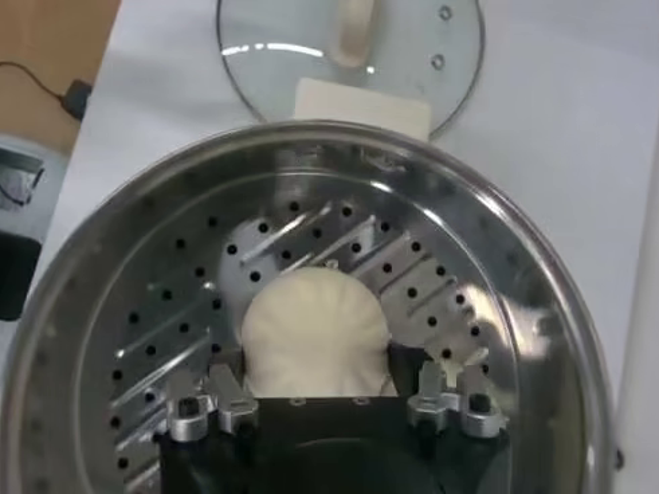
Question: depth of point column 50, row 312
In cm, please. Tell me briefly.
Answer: The camera is 20.7 cm from point column 50, row 312.

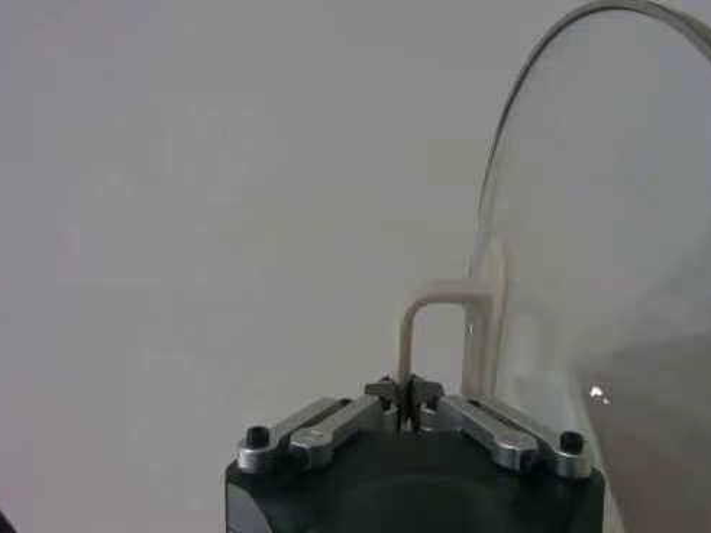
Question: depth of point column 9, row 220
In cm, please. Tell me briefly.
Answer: The camera is 66.2 cm from point column 9, row 220.

